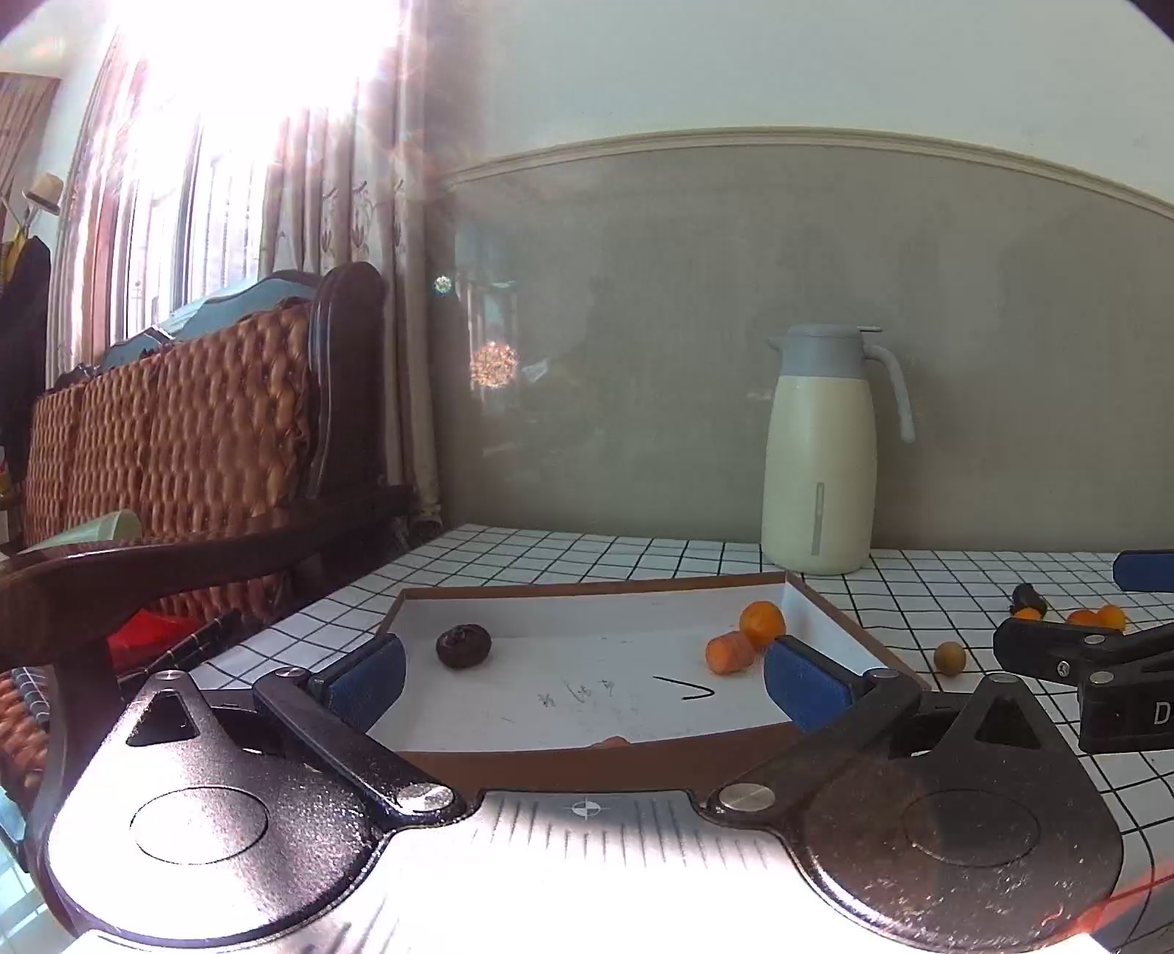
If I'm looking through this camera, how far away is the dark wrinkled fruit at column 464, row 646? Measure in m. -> The dark wrinkled fruit at column 464, row 646 sits about 0.390 m away.
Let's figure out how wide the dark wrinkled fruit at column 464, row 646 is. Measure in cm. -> I'd estimate 4.2 cm.
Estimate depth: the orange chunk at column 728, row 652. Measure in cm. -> The orange chunk at column 728, row 652 sits about 37.5 cm away.
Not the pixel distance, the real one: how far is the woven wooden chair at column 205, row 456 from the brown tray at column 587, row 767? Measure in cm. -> 79.7 cm
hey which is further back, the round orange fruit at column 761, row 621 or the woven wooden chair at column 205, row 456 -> The woven wooden chair is further.
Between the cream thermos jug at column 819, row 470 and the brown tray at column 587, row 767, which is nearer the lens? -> Closer: the brown tray
